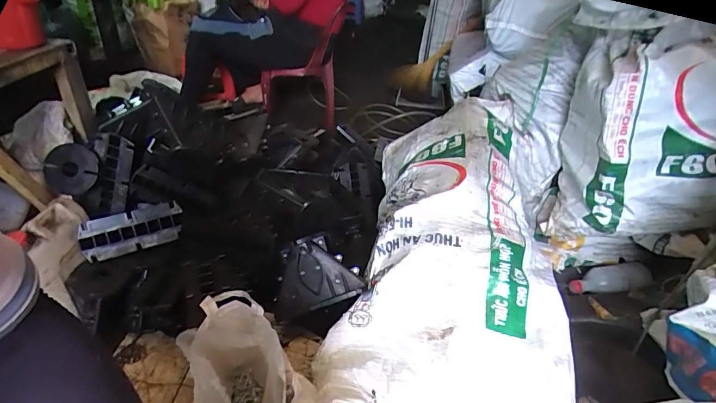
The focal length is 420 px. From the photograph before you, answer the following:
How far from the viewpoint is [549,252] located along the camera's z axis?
46.18 inches

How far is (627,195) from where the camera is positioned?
3.217 ft

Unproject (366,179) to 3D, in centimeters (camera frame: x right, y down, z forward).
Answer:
(2.7, -6.6, 128.3)

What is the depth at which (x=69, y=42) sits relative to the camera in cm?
103.2

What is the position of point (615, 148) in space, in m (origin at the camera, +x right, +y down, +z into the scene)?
(0.617, -0.126, 1.004)

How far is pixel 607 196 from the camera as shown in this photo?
103.9 cm

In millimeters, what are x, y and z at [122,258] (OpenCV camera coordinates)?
(-518, 126, 922)

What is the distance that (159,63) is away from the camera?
2.53 meters

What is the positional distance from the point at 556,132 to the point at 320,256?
2.669 feet

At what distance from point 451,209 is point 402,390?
1.218 feet

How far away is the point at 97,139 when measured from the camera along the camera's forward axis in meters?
1.00

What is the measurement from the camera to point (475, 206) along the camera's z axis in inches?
36.03

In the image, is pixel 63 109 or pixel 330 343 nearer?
pixel 330 343

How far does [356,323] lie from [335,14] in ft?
5.83

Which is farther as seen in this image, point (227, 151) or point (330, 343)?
point (227, 151)

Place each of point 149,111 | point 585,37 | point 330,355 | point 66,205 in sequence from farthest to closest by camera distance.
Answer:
point 585,37 > point 149,111 > point 66,205 > point 330,355

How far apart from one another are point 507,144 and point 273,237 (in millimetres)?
662

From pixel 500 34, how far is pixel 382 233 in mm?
1284

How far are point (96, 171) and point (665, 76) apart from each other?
1.31m

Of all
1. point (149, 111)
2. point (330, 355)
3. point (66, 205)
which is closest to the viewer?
point (330, 355)

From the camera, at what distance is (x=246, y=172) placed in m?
1.12

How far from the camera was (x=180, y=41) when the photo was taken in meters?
2.44
